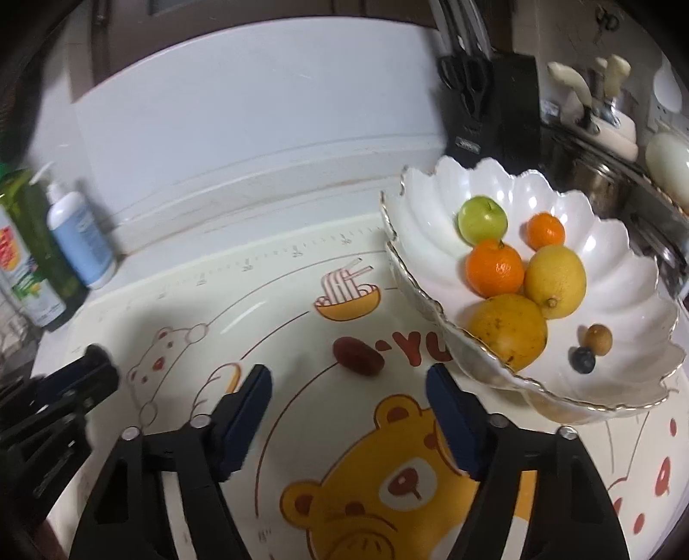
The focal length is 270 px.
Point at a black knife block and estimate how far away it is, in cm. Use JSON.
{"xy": [495, 108], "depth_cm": 22.6}
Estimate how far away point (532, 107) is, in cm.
22.9
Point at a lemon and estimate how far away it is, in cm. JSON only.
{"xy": [556, 280], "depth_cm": 14.0}
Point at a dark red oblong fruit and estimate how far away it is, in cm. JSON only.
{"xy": [358, 356], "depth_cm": 16.3}
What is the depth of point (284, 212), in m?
0.308
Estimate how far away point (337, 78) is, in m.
0.254
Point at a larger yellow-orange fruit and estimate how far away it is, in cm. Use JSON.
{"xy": [508, 330], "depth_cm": 12.0}
